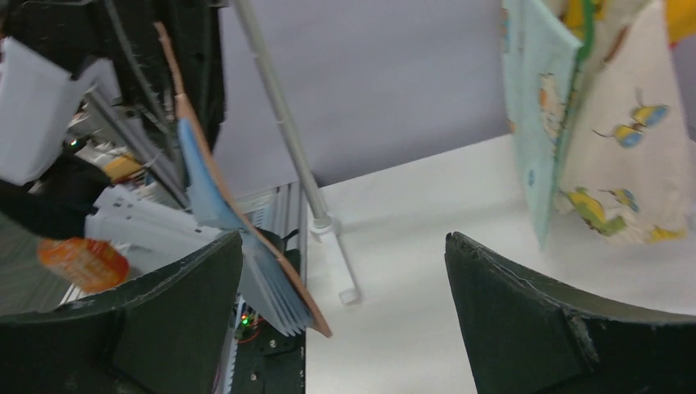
<question>At what distance from the camera does the point at <341, 247> appear, in cm?</question>
<answer>66.2 centimeters.</answer>
<question>Estimate the distance between the camera and the point at <427, 224>. (Unit: cm)</question>
<answer>64.1 centimeters.</answer>
<question>How far does the camera sit from the point at <451, 95>, in cm?</question>
<answer>72.3 centimeters.</answer>
